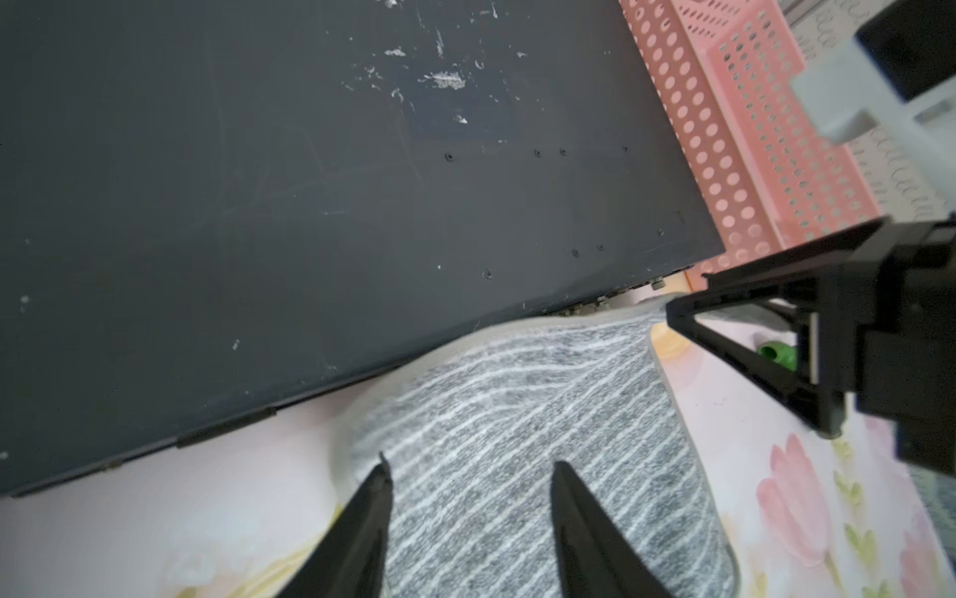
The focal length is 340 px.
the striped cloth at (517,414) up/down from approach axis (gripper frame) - down by 4.3 cm
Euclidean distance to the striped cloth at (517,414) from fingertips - 8.2 cm
